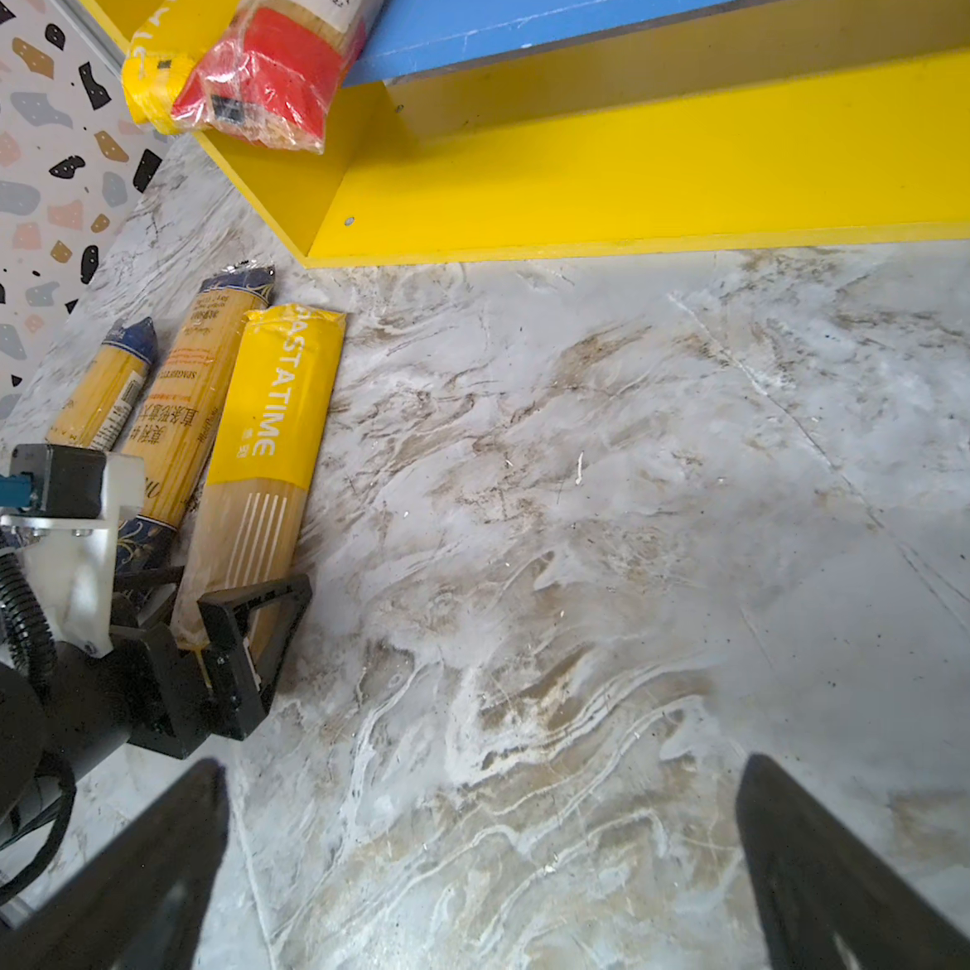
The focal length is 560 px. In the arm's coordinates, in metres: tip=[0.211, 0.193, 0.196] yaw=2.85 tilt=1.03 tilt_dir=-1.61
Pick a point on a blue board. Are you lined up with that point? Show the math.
Blue board: pixel (454, 19)
Where the gripper would land if lowered vertically: (640, 793)
Error right in the image ≈ -0.023 m
Error up in the image ≈ 0.324 m
Image right, in the arm's axes = (cos(yaw), sin(yaw)) = (cos(2.85), sin(2.85)) = (-0.958, 0.287)
Image up, in the arm's axes = (-sin(yaw), cos(yaw)) = (-0.287, -0.958)
Move = error right * image right + error up * image up = -0.023 * (-0.958, 0.287) + 0.324 * (-0.287, -0.958) = (-0.071, -0.317) m
Target = tip + move = (0.211, 0.193) + (-0.071, -0.317) = (0.140, -0.124) m
Distance to move = sqrt((-0.071)^2 + (-0.317)^2) = 0.325 m
Lined up (within 0.02 m)? 0.325 >= 0.02, so no
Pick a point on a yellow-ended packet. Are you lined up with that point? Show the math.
Yellow-ended packet: pixel (282, 381)
Where the gripper would land if lowered vertically: (640, 793)
Error right in the image ≈ -0.210 m
Error up in the image ≈ 0.244 m
Image right, in the arm's axes = (cos(yaw), sin(yaw)) = (cos(2.85), sin(2.85)) = (-0.958, 0.287)
Image up, in the arm's axes = (-sin(yaw), cos(yaw)) = (-0.287, -0.958)
Move = error right * image right + error up * image up = -0.210 * (-0.958, 0.287) + 0.244 * (-0.287, -0.958) = (0.131, -0.294) m
Target = tip + move = (0.211, 0.193) + (0.131, -0.294) = (0.342, -0.101) m
Distance to move = sqrt(0.131^2 + (-0.294)^2) = 0.322 m
Lined up (within 0.02 m)? 0.322 >= 0.02, so no
